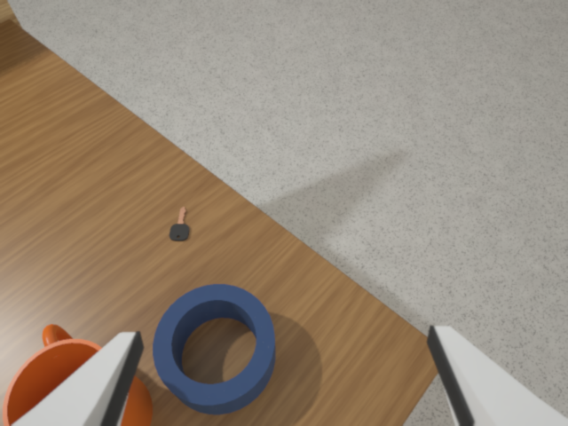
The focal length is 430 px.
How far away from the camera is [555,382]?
1251mm

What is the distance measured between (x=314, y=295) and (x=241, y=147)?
1.349 metres

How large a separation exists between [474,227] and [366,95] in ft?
2.470

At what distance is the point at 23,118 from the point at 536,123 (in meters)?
1.889

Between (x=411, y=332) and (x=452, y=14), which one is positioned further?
(x=452, y=14)

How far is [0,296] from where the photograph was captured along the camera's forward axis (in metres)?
0.464

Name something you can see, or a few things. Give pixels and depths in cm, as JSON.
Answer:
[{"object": "mug", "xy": [56, 371], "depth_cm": 35.7}, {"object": "key", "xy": [179, 228], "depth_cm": 50.8}]

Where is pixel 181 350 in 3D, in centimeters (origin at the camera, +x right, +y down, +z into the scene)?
(-10.1, 13.5, 42.7)

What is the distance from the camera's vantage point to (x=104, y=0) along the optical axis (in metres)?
2.337

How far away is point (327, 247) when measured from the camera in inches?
58.98

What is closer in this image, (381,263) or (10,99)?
(10,99)

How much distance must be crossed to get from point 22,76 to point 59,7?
201.9cm

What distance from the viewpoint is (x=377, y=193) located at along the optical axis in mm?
1624

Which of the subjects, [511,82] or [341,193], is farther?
[511,82]

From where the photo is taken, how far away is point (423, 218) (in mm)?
1563

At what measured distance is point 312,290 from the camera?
0.468 m

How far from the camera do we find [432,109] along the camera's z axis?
6.144 ft

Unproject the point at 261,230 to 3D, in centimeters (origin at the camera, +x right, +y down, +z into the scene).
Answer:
(-2.7, 2.0, 51.0)
